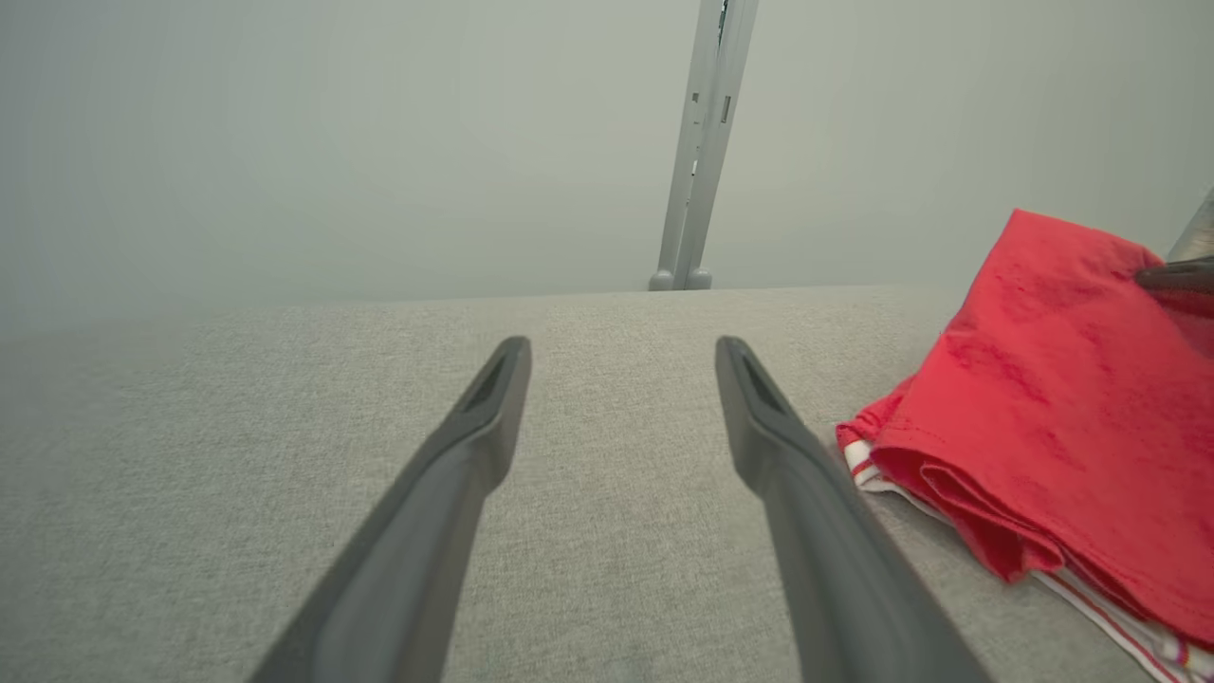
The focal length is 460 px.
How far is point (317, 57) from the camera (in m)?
0.494
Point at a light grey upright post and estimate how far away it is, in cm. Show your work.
Location: (693, 140)
Endpoints: (678, 140), (727, 149)
Span in the image = √((727 - 678)² + (149 - 140)²) = 50 px
Actual span ≈ 7.5 cm
Distance from the camera = focal length × actual span / span in the image = 460 × 7.5 / 50 = 69.0 cm
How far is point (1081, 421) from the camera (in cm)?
21.7
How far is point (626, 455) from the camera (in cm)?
23.0
